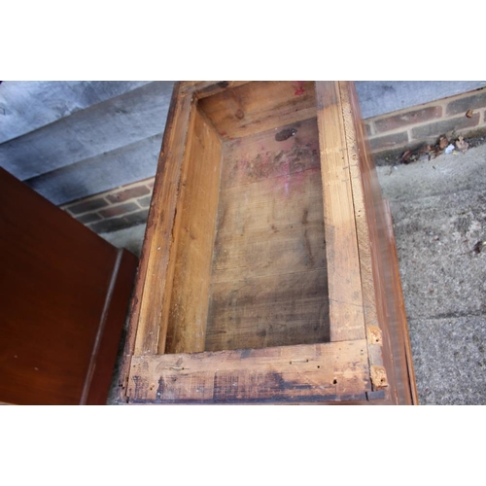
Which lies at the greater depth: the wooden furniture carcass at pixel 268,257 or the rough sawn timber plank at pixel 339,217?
the wooden furniture carcass

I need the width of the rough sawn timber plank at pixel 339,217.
0.05 m

